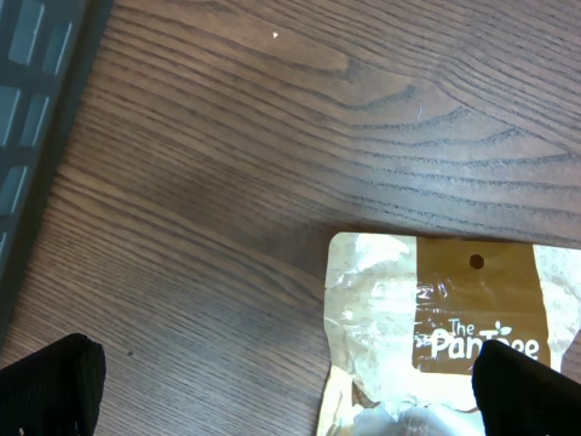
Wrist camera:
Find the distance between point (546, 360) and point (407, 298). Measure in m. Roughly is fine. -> About 0.08 metres, straight-line.
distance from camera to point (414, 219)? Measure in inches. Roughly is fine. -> Estimated at 9 inches.
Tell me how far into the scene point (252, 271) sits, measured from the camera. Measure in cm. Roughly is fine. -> I'd estimate 24 centimetres.
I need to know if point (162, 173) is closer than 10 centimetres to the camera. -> nope
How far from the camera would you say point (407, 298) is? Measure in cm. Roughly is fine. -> 19 centimetres, roughly.
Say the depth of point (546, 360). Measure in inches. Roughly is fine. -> About 8 inches from the camera.
